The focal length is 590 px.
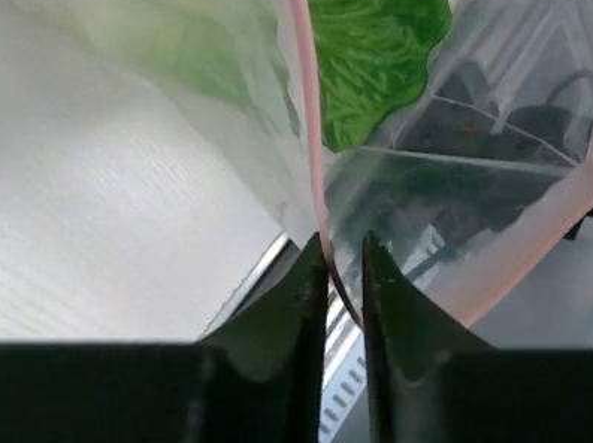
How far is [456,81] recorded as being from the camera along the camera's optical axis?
47.0 centimetres

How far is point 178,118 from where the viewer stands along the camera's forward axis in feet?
1.103

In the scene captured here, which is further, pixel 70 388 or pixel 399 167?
pixel 399 167

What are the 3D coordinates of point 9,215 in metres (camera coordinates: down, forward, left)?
(-0.004, 0.291, 0.136)

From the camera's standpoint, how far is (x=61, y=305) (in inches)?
12.46

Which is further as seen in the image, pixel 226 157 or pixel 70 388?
pixel 226 157

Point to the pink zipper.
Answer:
(305, 35)

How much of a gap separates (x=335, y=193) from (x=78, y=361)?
383mm

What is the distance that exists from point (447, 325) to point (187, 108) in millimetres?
272

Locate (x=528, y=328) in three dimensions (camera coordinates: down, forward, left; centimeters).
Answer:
(12.2, 65.0, -26.2)

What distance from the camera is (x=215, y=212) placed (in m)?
0.363

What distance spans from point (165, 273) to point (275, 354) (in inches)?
11.17

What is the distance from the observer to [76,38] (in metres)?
0.293

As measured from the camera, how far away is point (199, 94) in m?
0.329

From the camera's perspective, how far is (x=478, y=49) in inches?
19.20

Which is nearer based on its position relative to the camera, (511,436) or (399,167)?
(511,436)

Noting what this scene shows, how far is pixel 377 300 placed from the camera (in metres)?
0.099

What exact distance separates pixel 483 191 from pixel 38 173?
300 millimetres
